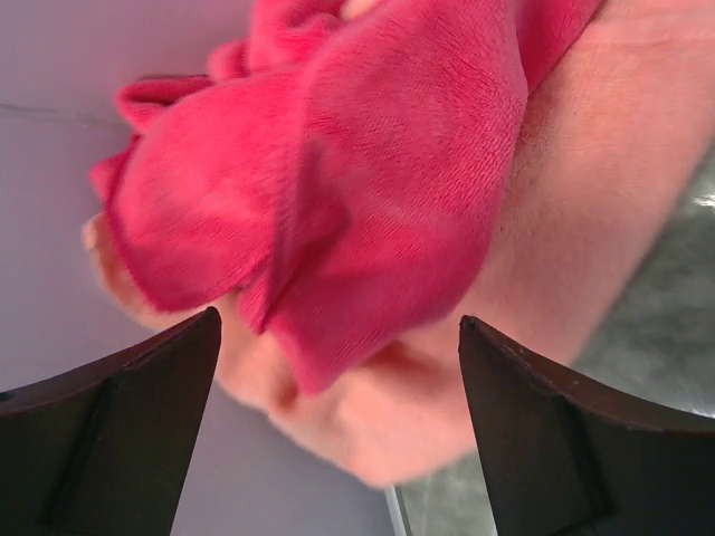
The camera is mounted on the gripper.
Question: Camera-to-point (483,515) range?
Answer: 21.3 centimeters

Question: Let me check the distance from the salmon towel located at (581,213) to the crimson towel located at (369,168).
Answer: 7.6 centimeters

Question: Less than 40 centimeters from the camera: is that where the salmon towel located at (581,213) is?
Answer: yes

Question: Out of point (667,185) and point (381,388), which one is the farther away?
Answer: point (381,388)

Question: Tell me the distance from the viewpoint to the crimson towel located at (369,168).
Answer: 14.4 centimeters

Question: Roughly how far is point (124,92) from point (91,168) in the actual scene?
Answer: 5.2 centimeters

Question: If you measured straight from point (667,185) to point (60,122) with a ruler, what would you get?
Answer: 26.5 centimeters

